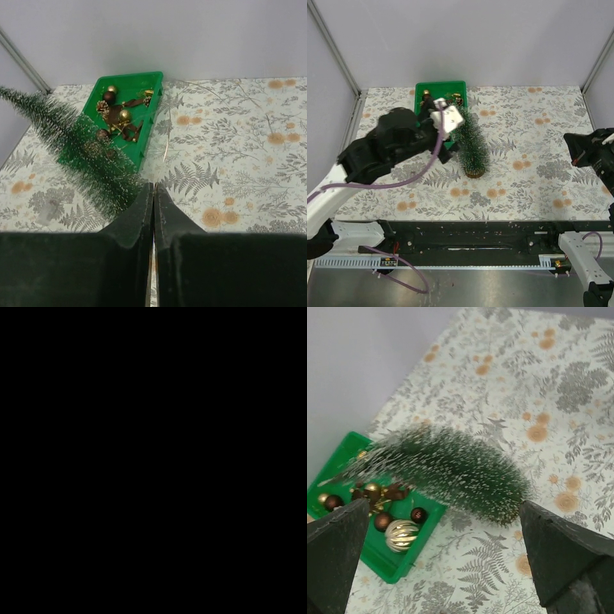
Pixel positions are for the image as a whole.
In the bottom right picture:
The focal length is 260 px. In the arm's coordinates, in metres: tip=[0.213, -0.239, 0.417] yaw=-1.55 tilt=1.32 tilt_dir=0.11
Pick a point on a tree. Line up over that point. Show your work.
Tree: at (458, 470)
Spot straight below the gripper: (516, 565)
Gap right in the picture ≈ -0.029 m
Gap up in the picture ≈ 0.084 m
Picture right, in the arm's axes = (cos(yaw), sin(yaw)) = (cos(-1.55), sin(-1.55)) = (0.021, -1.000)
Picture up, in the arm's axes = (-sin(yaw), cos(yaw)) = (1.000, 0.021)
Move = gap right × picture right + gap up × picture up = -0.029 × (0.021, -1.000) + 0.084 × (1.000, 0.021) = (0.083, 0.031) m
Goal = tip + move = (0.213, -0.239) + (0.083, 0.031) = (0.296, -0.208) m
Length of the move = √(0.083² + 0.031²) = 0.089 m
Lined up already (within 0.02 m)? 0.089 ≥ 0.02, so no
